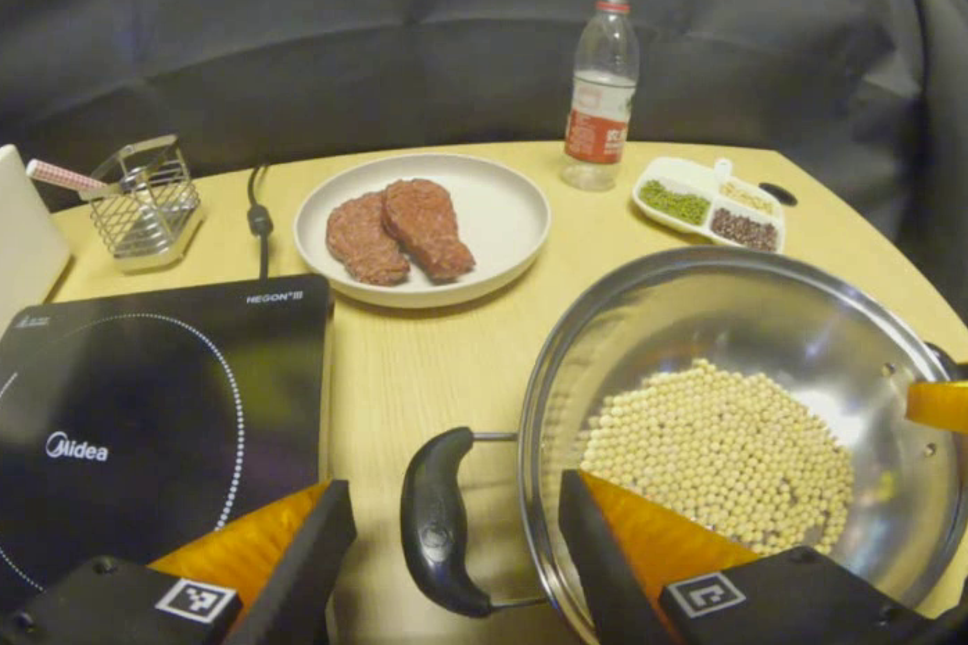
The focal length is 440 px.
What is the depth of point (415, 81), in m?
0.46
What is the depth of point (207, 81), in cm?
40.5
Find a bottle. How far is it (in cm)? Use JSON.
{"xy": [603, 83], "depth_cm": 35.0}
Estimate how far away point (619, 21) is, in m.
0.31
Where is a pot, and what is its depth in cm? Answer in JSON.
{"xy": [745, 310], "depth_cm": 23.3}
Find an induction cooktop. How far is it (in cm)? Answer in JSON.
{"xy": [142, 430], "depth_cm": 18.0}
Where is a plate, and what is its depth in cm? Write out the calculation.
Position in the image: (498, 199)
Edges: (294, 230), (548, 230)
Apparent span = 548 - 294 = 254 px
Real span ~ 21.9 cm
Distance from the camera = focal length * real span / apparent span = 440 * 21.9 / 254 = 37.9 cm
